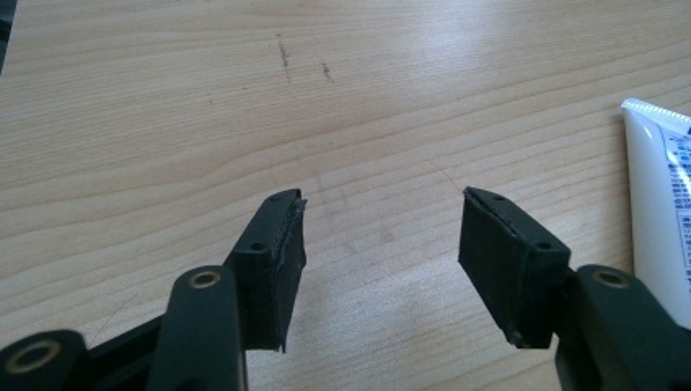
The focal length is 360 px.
the spot at 473,121 observed depth - 17.9 cm
the spot at 36,310–the spot at 380,276 distance - 13.0 cm
the spot at 380,276-the spot at 139,101 closer to camera - the spot at 380,276
the spot at 667,282 to the spot at 139,101 dist - 23.8 cm
additional distance the spot at 582,186 beyond the spot at 36,310 - 2.9 cm
Euclidean distance the spot at 473,121 to the spot at 582,186 - 5.8 cm
